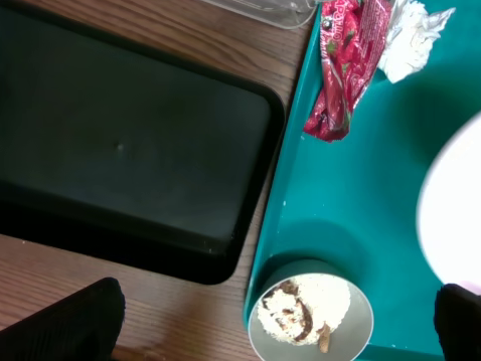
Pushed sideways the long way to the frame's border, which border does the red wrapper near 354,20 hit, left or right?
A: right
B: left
B: left

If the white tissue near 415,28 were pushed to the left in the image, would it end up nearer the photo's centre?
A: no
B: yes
B: yes

